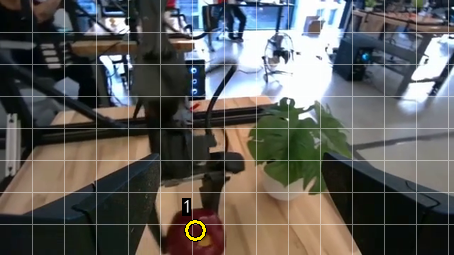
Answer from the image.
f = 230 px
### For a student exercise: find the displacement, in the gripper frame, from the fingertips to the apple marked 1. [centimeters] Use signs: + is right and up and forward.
-4.4, -13.7, 9.6

